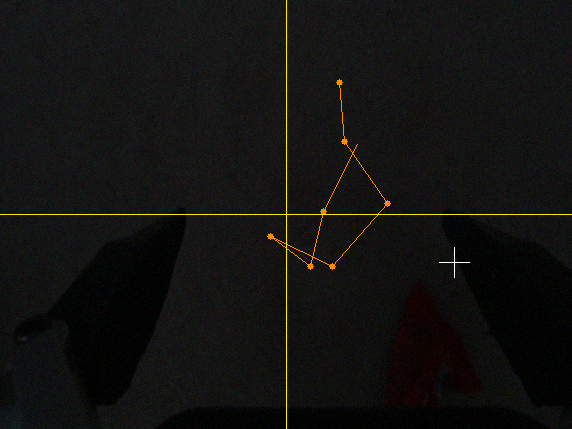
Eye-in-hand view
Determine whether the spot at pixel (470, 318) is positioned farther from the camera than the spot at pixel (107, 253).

Yep.

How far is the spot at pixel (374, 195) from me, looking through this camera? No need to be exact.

21 centimetres.

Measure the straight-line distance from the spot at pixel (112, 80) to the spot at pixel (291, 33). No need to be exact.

15 centimetres.

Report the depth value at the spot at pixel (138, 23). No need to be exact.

24 centimetres.

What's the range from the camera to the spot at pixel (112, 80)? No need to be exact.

24 centimetres.

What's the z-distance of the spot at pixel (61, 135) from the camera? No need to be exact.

23 centimetres.

